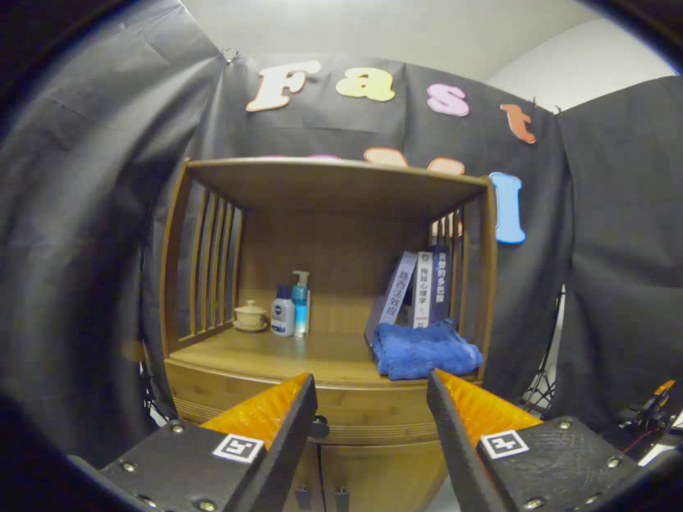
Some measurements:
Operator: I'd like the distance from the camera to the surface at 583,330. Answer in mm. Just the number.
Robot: 747
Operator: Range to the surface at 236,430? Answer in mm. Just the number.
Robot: 76
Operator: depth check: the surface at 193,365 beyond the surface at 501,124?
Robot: No.
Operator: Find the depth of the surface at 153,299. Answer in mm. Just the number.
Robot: 702
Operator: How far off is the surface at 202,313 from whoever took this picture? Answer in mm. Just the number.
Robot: 521
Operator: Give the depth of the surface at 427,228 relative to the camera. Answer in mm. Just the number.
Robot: 751
